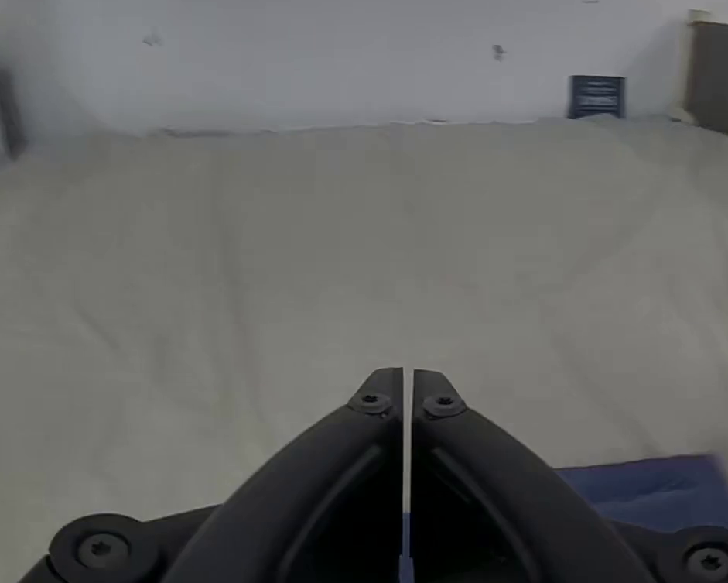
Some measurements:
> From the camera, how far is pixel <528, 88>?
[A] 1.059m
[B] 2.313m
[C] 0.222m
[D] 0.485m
A
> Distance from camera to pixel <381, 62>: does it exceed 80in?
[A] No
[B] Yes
A
